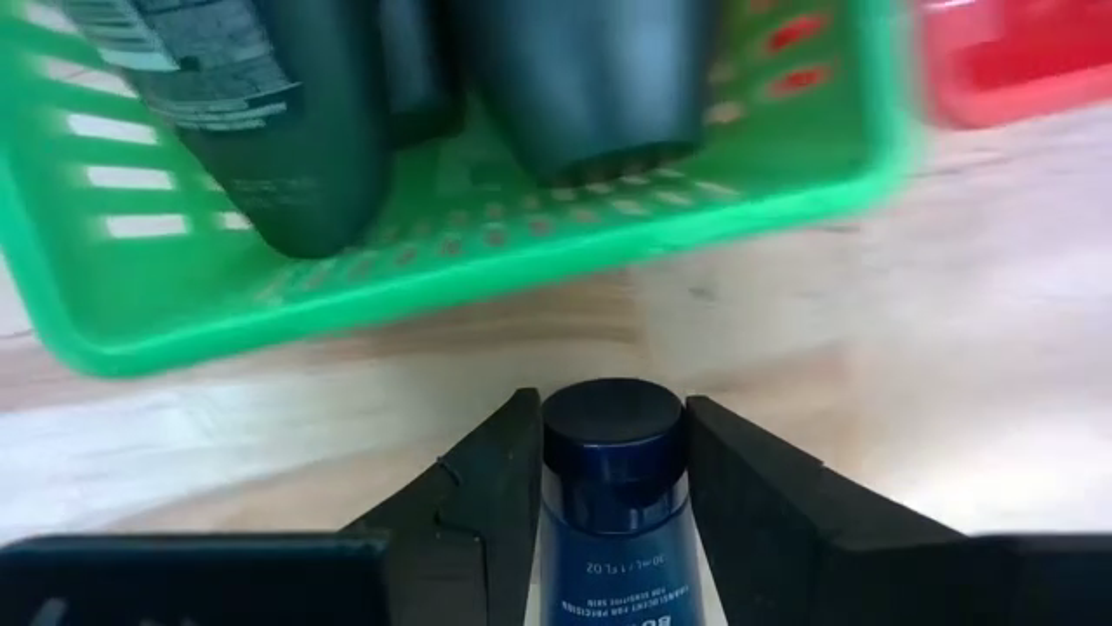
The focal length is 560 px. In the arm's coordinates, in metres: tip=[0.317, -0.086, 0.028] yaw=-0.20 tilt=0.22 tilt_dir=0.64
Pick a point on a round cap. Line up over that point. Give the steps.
Round cap: at (612, 426)
Spot straight below the gripper: (612, 416)
Offset right in the image ~ -0.001 m
Offset up in the image ~ 0.000 m
Image right, in the arm's axes = (cos(yaw), sin(yaw)) = (cos(-0.20), sin(-0.20)) = (0.980, -0.199)
Image up, in the arm's axes = (-sin(yaw), cos(yaw)) = (0.199, 0.980)
Move = offset right * image right + offset up * image up = -0.001 * (0.980, -0.199) + 0.000 * (0.199, 0.980) = (-0.001, 0.000) m
Target = tip + move = (0.317, -0.086) + (-0.001, 0.000) = (0.316, -0.086) m
Length of the move = sqrt((-0.001)**2 + 0.000**2) = 0.001 m
Already lined up (within 0.02 m)? 0.001 < 0.02, so yes
